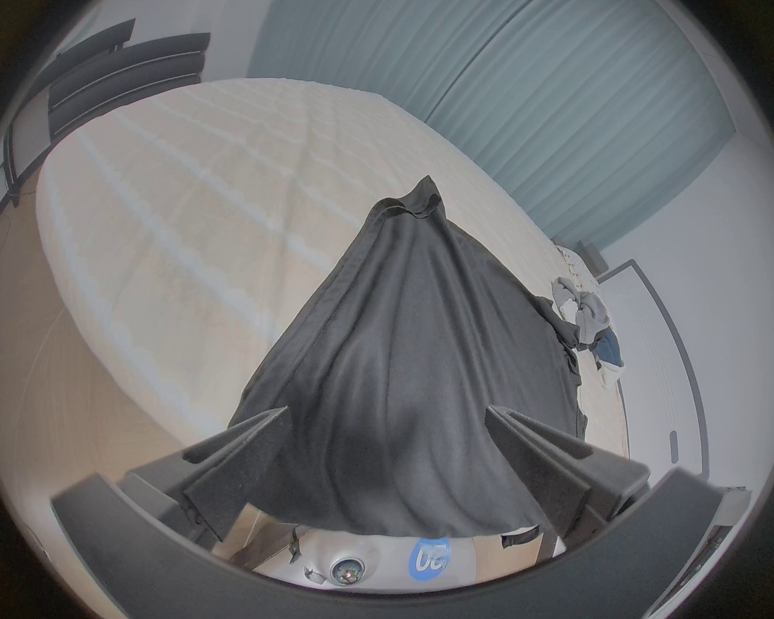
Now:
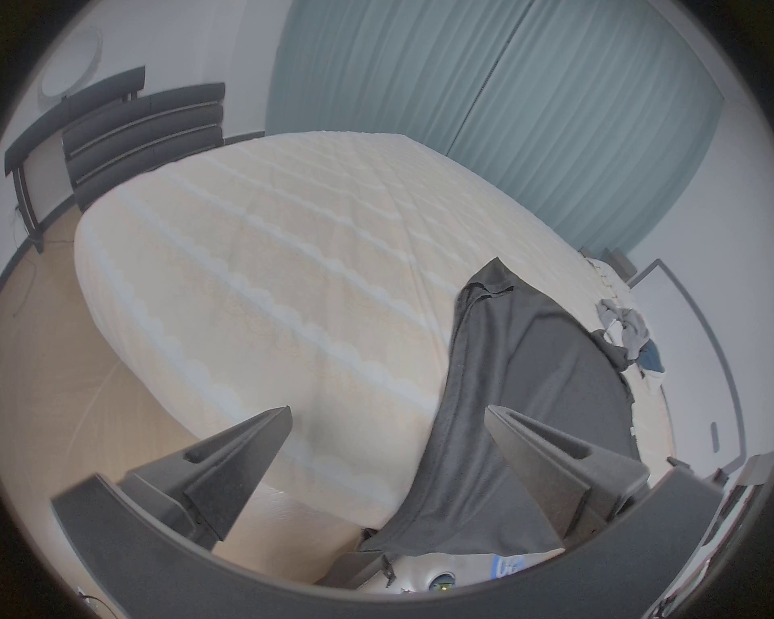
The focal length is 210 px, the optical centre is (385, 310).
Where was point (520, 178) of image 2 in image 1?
[500, 156]
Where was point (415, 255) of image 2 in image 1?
[299, 172]
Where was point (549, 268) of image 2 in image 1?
[498, 231]
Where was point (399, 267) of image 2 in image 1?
[271, 178]
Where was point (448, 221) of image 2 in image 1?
[372, 157]
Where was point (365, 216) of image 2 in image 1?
[265, 139]
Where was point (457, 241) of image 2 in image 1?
[370, 173]
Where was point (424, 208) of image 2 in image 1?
[347, 143]
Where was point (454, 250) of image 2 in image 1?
[359, 178]
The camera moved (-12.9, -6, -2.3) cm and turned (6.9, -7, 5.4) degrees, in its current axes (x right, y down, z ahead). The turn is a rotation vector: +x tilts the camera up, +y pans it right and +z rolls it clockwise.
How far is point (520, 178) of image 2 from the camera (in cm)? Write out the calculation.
In image 1: (500, 156)
Lens distortion: too large to triangulate
Estimated depth ≈ 115.0 cm
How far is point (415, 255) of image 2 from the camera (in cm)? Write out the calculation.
In image 1: (299, 172)
Lens distortion: too large to triangulate
Estimated depth ≈ 27.0 cm
